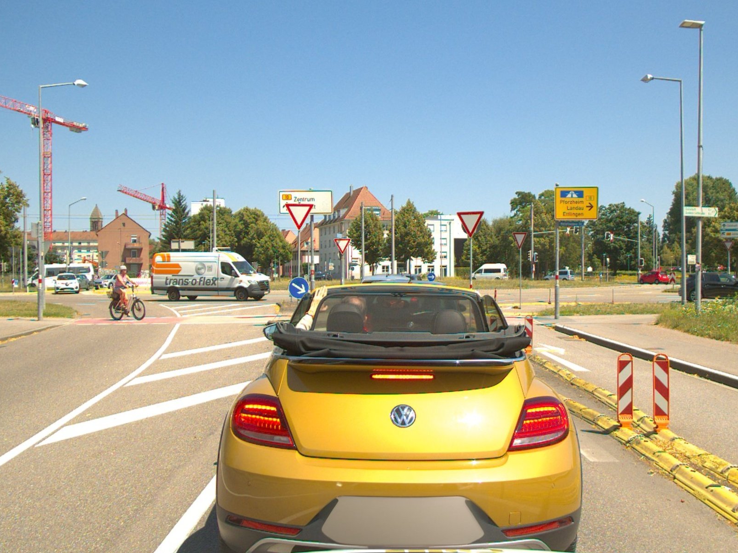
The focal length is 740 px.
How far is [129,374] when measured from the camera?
1196cm

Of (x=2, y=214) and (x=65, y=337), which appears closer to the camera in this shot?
(x=65, y=337)

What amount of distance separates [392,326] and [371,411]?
4.46 feet

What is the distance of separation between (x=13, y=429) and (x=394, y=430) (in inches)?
233

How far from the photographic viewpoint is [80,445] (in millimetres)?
6963

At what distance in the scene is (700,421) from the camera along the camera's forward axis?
7.69 meters

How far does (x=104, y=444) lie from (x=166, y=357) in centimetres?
758

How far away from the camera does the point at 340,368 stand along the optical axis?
339 cm

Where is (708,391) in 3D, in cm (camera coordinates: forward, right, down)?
(990, 461, 149)

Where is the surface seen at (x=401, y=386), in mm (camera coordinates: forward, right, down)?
(3388, 151, 479)

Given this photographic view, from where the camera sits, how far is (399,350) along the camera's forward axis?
12.0 feet

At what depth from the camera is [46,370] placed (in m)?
13.0

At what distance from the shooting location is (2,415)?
341 inches

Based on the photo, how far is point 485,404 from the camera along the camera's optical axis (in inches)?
133

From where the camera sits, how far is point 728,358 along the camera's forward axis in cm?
1247

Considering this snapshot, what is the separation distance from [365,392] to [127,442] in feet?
14.0

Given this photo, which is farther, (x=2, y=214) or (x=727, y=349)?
(x=2, y=214)

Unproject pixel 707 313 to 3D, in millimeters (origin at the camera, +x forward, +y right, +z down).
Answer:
(18941, 8791, 903)

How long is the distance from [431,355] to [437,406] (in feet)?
1.02

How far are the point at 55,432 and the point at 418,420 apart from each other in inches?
222

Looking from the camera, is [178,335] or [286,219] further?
[286,219]

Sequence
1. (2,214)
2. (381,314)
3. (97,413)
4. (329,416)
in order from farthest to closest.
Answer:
1. (2,214)
2. (97,413)
3. (381,314)
4. (329,416)

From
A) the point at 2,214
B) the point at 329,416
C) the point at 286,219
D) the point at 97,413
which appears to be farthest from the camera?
the point at 2,214
